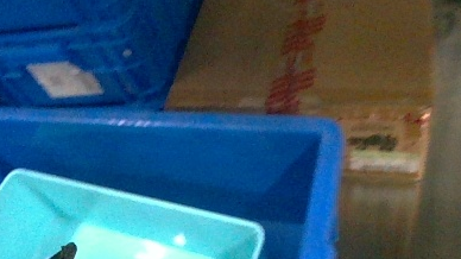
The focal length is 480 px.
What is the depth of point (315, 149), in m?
0.423
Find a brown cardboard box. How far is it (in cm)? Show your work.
Pixel: (315, 21)
Opposite edges: (198, 20), (431, 52)
Size in the image = √((431 - 198)² + (52 - 20)²) = 235 px
Real size ≈ 37.6 cm
Distance from the camera = focal length × real size / size in the image = 480 × 37.6 / 235 = 76.8 cm
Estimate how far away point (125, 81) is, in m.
0.707
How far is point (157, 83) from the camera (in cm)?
72.2
